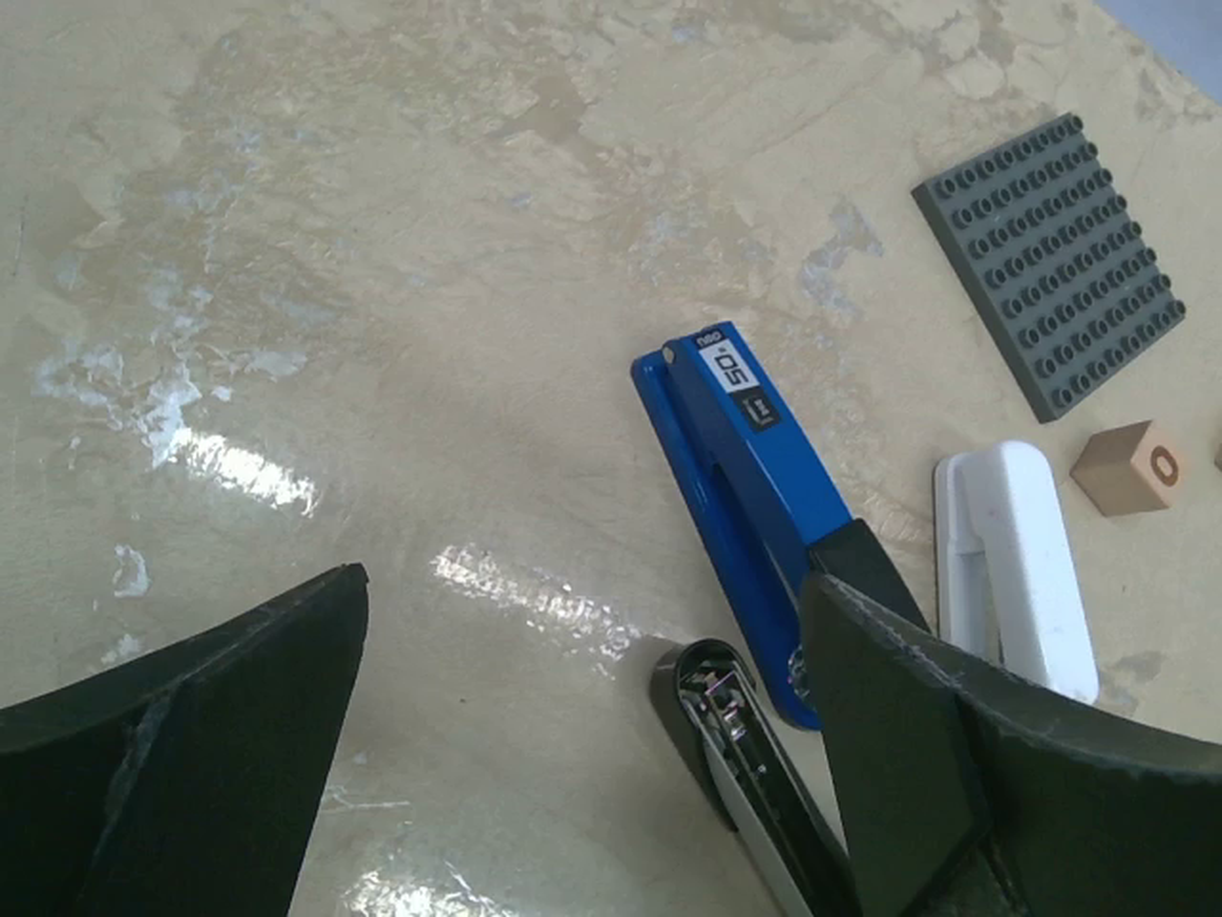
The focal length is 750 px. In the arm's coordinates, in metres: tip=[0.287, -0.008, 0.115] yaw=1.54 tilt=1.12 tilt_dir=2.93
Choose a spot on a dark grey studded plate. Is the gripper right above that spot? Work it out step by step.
Dark grey studded plate: at (1062, 277)
Where the gripper would land: (484, 613)
Error right in the image ≈ 0.274 m
Error up in the image ≈ 0.165 m
Image right, in the arm's axes = (cos(yaw), sin(yaw)) = (cos(1.54), sin(1.54)) = (0.031, 1.000)
Image up, in the arm's axes = (-sin(yaw), cos(yaw)) = (-1.000, 0.031)
Move = error right × image right + error up × image up = 0.274 × (0.031, 1.000) + 0.165 × (-1.000, 0.031) = (-0.157, 0.279) m
New position = tip + move = (0.287, -0.008) + (-0.157, 0.279) = (0.130, 0.271) m
Distance to move = √((-0.157)² + 0.279²) = 0.320 m
Lined up (within 0.02 m)? 0.320 ≥ 0.02, so no
